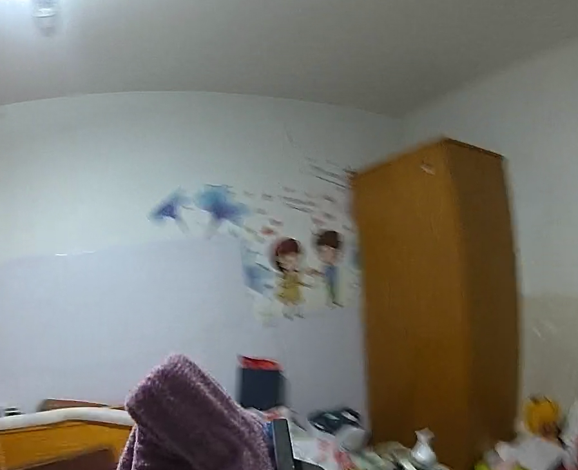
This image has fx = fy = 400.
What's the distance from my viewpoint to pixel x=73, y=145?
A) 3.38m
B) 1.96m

B)

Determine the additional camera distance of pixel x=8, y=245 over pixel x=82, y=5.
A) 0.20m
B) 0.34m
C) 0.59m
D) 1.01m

B)

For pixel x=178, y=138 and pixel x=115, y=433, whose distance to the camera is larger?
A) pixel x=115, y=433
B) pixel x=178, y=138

B)

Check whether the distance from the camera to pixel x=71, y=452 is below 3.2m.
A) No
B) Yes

B)

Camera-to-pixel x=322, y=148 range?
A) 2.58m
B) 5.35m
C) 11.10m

A)

